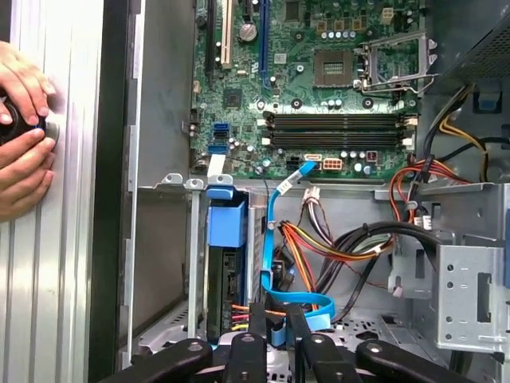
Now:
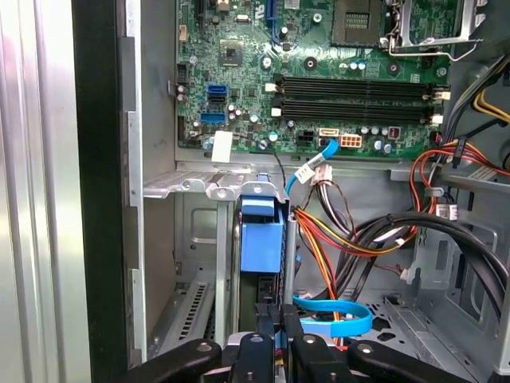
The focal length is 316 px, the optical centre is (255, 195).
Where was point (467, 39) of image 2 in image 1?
[424, 74]
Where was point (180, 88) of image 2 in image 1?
[192, 127]
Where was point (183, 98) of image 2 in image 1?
[194, 135]
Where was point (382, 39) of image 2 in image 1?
[355, 81]
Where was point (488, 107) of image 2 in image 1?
[450, 128]
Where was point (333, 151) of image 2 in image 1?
[309, 168]
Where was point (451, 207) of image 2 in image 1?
[424, 217]
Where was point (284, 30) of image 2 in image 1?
[273, 79]
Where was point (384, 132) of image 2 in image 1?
[362, 156]
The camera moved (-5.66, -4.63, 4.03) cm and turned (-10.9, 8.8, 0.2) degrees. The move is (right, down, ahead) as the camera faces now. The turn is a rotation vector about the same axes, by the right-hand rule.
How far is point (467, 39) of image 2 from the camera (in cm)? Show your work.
Same point in image 1: (424, 74)
Lens distortion: small
Corrected for the turn = (424, 74) rotated by (10.9, -8.8, -0.2) degrees = (378, 10)
Parallax in x = 378 − 467 = -89 px
Pixels from centre = 378 − 255 = 123 px
Depth = (focal length × move right − pixels from centre × move ahead) ÷ parallax = (316 × (-5.66) − 123 × 4.03) ÷ (-89) = (-1788.56 − 495.69) ÷ (-89) = -2284.25 ÷ (-89) = 25.7 cm
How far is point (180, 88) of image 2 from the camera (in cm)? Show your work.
Same point in image 1: (192, 127)
Lens distortion: small
Corrected for the turn = (192, 127) rotated by (10.9, -8.8, -0.2) degrees = (133, 56)
Parallax in x = 133 − 180 = -47 px
Pixels from centre = 133 − 255 = -122 px
Depth = (focal length × move right − pixels from centre × move ahead) ÷ parallax = (316 × (-5.66) − (-122) × 4.03) ÷ (-47) = (-1788.56 − (-491.66)) ÷ (-47) = -1296.9 ÷ (-47) = 27.6 cm
